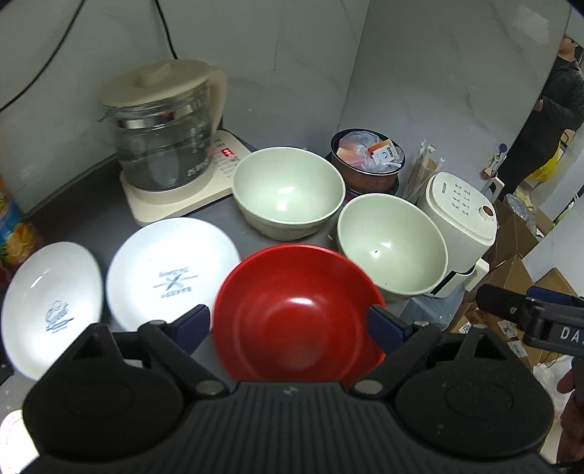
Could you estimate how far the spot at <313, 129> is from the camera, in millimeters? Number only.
858
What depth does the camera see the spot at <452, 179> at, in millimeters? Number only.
556
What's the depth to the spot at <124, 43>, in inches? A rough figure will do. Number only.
11
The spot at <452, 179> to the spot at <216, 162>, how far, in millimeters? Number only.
526
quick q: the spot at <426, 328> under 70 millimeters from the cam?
no
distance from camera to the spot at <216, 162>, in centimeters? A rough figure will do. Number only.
44
